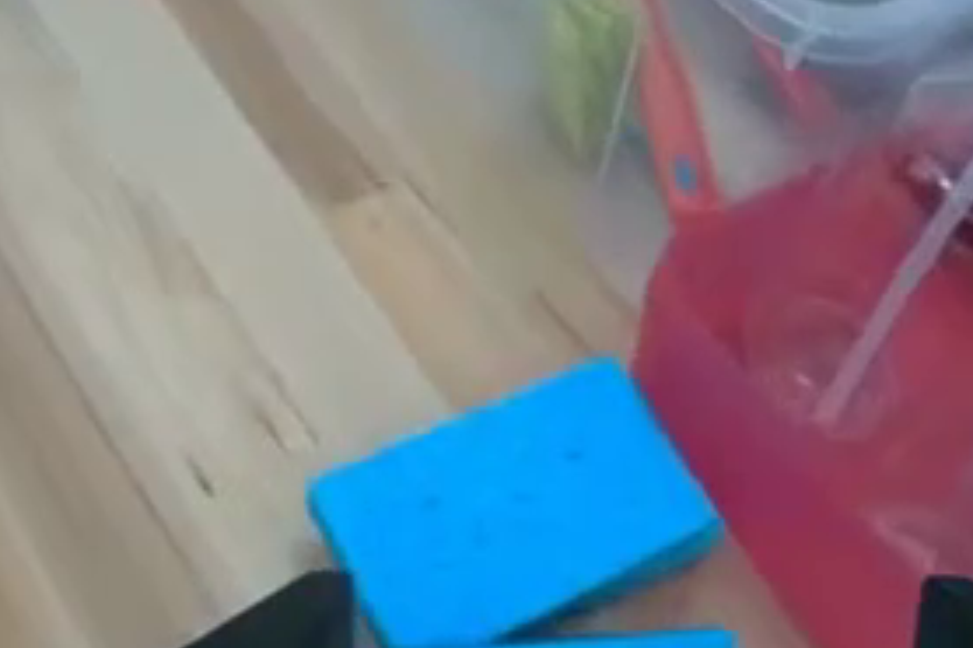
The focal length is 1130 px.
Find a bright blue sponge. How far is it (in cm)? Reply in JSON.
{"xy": [523, 509], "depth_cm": 32.3}
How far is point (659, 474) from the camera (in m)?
0.339
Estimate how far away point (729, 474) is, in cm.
35.0
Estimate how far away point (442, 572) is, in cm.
30.9
